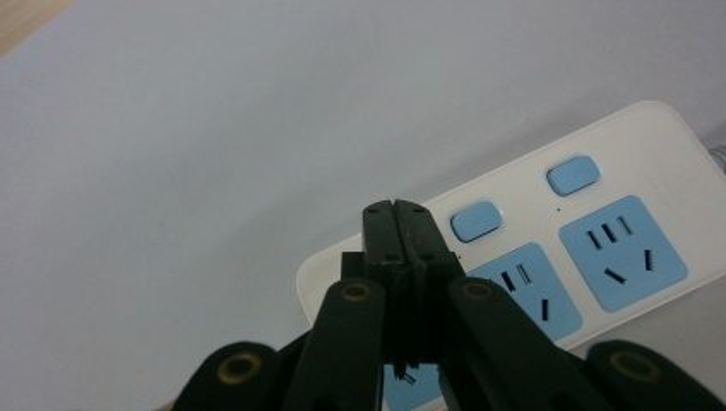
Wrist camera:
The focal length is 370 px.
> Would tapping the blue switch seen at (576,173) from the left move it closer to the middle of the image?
no
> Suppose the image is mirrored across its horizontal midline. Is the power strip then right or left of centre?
right
